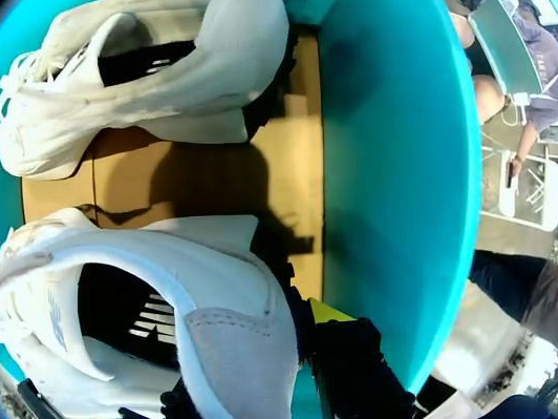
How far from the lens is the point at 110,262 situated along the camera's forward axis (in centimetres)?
5.9

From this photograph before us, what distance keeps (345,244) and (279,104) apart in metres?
0.121

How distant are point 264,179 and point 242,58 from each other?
0.355ft

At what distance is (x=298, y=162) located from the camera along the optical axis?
0.177 m

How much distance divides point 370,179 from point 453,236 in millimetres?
62

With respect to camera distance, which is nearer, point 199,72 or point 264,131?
point 199,72

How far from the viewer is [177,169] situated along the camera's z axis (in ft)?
0.530

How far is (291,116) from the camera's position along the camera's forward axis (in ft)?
0.558

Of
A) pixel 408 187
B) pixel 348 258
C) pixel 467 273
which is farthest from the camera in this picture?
pixel 348 258

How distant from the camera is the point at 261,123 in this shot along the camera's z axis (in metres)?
0.162

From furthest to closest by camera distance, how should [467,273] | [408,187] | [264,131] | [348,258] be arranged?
1. [264,131]
2. [348,258]
3. [408,187]
4. [467,273]

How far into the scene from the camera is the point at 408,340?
80 millimetres

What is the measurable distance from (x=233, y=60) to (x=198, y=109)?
0.043 m

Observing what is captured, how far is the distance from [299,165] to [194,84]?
11.4cm

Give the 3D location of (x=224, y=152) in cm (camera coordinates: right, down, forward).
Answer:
(-4.2, -4.4, 16.6)

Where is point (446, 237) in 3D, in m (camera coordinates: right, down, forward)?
(0.062, 0.010, 0.065)

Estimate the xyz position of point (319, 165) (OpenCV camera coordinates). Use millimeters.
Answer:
(33, -37, 180)

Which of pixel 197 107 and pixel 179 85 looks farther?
pixel 197 107

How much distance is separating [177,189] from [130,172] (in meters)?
0.047

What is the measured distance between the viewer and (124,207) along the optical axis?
0.513 feet

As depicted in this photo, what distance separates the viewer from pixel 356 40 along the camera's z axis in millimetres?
106

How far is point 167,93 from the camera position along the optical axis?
0.250 feet
